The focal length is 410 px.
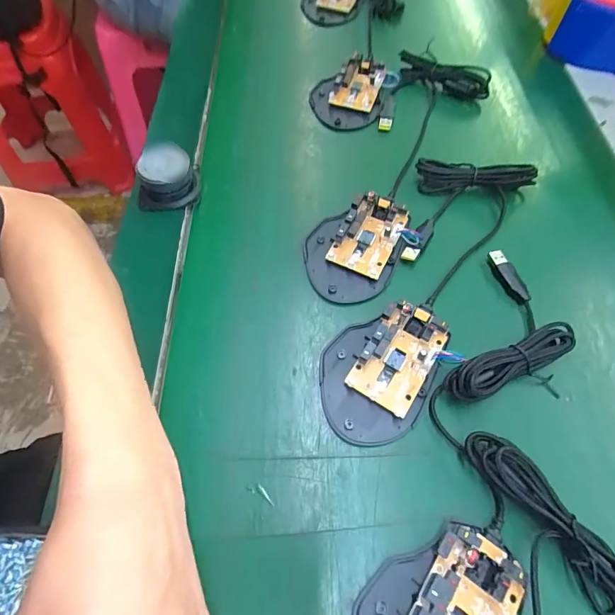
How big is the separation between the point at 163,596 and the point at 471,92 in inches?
18.97

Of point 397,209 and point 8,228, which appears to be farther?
point 397,209

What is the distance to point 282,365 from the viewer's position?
0.280 meters

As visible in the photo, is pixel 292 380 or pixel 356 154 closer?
pixel 292 380

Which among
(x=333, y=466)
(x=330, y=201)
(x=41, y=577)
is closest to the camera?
(x=41, y=577)

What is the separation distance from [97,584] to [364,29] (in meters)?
0.603

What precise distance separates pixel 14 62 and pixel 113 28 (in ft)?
0.775

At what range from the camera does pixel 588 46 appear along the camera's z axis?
17.81 inches

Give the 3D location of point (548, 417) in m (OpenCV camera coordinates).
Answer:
(0.155, 0.071, 0.265)

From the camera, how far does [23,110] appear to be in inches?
47.89

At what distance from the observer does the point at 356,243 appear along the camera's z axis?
325mm

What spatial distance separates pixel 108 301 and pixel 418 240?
22.3cm

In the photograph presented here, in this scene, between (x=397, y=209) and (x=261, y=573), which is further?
(x=397, y=209)

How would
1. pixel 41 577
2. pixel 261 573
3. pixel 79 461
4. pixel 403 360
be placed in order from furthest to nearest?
pixel 403 360, pixel 261 573, pixel 79 461, pixel 41 577

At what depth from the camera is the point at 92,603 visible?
0.505 feet

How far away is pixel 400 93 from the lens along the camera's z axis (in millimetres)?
433

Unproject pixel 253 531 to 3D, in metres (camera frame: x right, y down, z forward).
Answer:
(-0.030, 0.126, 0.233)

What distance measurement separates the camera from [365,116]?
1.349 ft

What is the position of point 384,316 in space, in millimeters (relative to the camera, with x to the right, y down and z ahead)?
(55, 6, 294)

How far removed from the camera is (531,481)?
0.229 metres

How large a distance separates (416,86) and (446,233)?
0.649ft

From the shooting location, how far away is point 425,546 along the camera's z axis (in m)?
0.229

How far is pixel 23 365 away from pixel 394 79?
3.437ft
